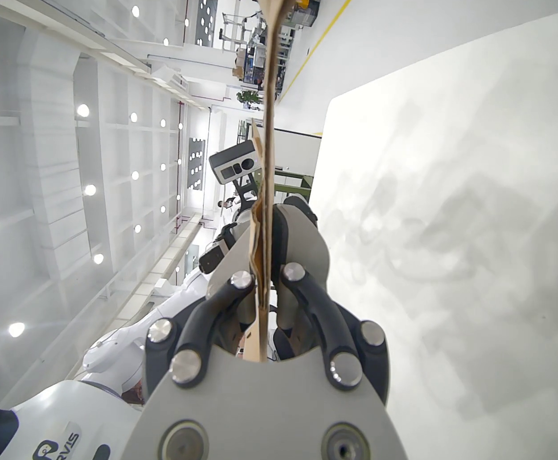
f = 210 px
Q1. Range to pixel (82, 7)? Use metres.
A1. about 2.644m

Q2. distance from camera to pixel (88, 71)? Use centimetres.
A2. about 338.7cm

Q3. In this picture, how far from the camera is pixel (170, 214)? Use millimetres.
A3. about 6733mm

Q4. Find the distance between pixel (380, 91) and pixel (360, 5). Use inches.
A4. about 90.6in

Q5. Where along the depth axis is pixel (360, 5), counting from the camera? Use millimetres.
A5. about 1654mm

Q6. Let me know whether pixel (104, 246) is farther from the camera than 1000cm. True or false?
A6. false

